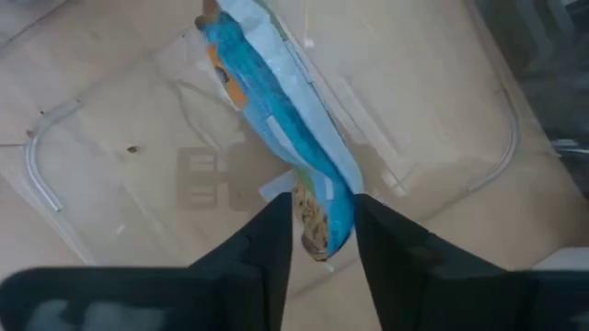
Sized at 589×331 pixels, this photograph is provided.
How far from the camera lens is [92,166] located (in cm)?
14.7

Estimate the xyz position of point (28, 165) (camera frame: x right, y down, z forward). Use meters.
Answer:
(-0.129, 0.000, 0.144)

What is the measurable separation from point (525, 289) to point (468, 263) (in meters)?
0.026

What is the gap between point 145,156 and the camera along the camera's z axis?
14.8cm

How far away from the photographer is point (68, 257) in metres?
0.151

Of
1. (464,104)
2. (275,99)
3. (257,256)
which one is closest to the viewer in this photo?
(257,256)

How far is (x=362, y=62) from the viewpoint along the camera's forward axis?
0.500 ft

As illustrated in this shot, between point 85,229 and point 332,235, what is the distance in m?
0.127

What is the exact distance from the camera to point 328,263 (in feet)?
0.539

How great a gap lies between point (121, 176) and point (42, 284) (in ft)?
0.421

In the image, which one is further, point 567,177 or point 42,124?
point 567,177

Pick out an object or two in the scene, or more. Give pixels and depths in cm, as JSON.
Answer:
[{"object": "blue bar", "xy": [276, 115], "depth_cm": 10.6}]

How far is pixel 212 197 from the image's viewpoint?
0.154 metres

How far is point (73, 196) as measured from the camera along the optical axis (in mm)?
147

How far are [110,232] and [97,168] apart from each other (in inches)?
1.30

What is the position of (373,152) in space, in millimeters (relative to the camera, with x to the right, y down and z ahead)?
(42, -7, 159)

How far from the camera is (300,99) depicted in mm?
105

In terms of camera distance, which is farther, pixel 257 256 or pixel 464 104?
pixel 464 104
